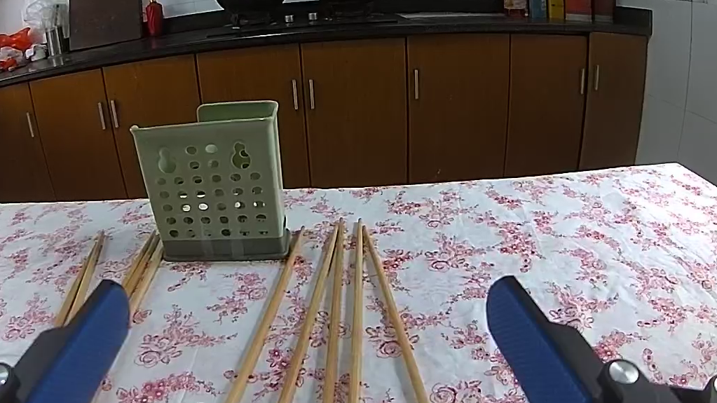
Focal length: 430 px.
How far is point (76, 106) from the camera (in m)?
1.50
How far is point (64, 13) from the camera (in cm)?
185.9
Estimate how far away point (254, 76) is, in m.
1.48
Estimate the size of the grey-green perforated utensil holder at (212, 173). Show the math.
Actual span ≈ 15.2 cm
Opposite edges: (203, 104), (217, 259)
Span in pixels = sqrt((217 - 203)^2 + (259 - 104)^2) = 156 px
